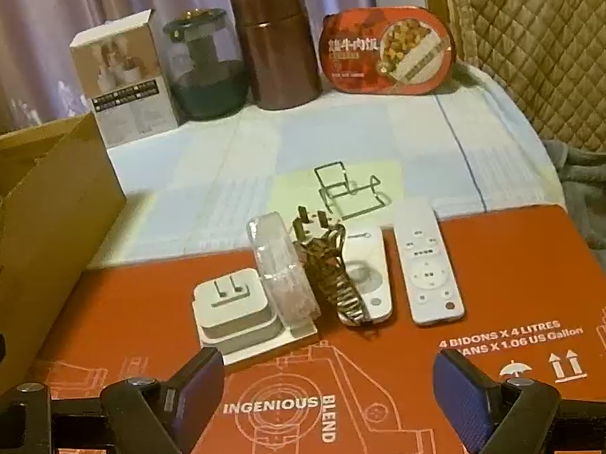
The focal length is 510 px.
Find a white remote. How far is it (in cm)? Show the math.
Pixel: (424, 274)
Edges: (401, 266), (448, 256)
Apparent size = √((448 − 401)² + (266 − 256)²) = 48 px
Real size ≈ 4.0 cm
Depth = focal length × real size ÷ apparent size = 510 × 4.0 ÷ 48 = 42.5 cm
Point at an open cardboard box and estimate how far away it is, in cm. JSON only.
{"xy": [15, 230], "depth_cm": 39.1}
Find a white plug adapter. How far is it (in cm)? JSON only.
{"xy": [233, 306], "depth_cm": 38.2}
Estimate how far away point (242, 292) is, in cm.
38.9
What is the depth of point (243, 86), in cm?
77.1
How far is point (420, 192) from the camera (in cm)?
51.4
